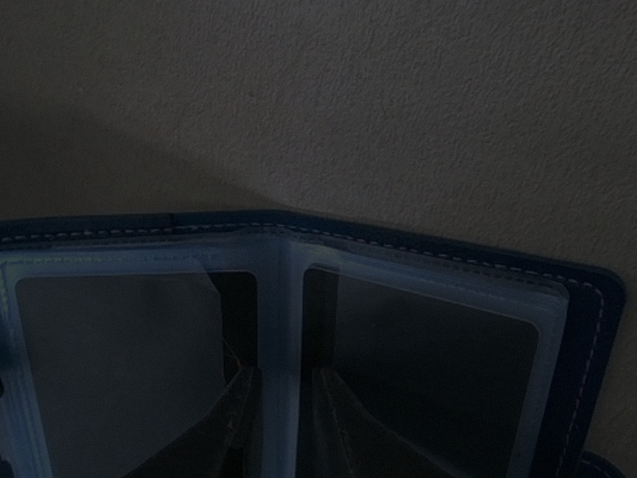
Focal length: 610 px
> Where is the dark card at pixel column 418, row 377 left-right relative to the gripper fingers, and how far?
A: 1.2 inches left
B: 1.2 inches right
B
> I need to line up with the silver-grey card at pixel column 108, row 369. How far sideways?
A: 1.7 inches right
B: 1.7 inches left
B
